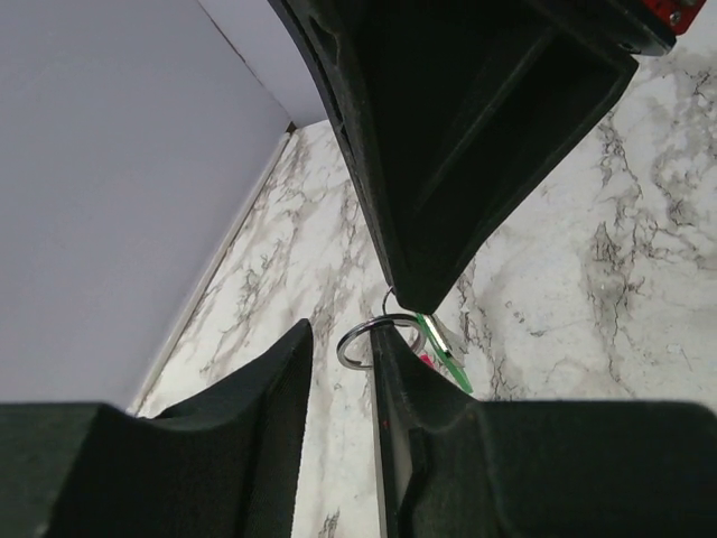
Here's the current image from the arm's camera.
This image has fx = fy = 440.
estimated 3D distance, pixel [573, 319] to pixel [333, 154] (cm) = 45.0
pixel [573, 319] distance from lens (cm) = 32.0
pixel [248, 303]/pixel [333, 154] closer to camera = pixel [248, 303]
farther-by pixel [314, 358] vs pixel [398, 155] (cm) = 33.2
pixel [374, 309]-pixel [291, 355] closer to camera = pixel [291, 355]
pixel [248, 303] distance from pixel [314, 358] (cm) = 15.7
